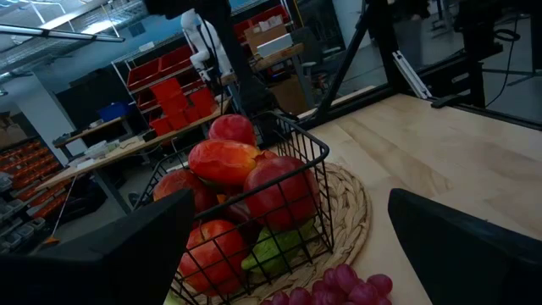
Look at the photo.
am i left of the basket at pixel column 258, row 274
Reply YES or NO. NO
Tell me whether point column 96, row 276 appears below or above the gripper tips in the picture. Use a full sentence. Point column 96, row 276 appears below the gripper tips in the picture.
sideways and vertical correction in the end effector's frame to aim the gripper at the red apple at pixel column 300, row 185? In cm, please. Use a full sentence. The sideways and vertical offset from the gripper's axis to the red apple at pixel column 300, row 185 is 1.6 cm to the right and 6.6 cm down.
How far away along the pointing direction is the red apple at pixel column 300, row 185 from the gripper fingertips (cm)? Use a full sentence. The axial distance from the jaws to the red apple at pixel column 300, row 185 is 14.9 cm.
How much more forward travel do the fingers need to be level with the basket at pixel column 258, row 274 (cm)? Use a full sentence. To be level with the basket at pixel column 258, row 274, the gripper must still advance 15.1 cm.
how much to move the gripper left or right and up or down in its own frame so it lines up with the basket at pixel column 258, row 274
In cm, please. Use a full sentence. Aligning the claw with the basket at pixel column 258, row 274 in the tool frame takes 2.7 cm to the left and 18.1 cm down.
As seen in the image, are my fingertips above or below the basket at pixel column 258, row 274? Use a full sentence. In the image, the fingertips are above the basket at pixel column 258, row 274.
